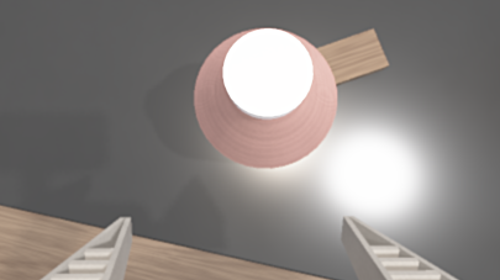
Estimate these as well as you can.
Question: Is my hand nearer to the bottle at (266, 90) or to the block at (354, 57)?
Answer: the bottle

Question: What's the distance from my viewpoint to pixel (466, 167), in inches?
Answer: 12.5 inches

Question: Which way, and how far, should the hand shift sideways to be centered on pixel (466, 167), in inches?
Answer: right 7.1 inches

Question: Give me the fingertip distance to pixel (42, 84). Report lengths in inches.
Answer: 10.9 inches

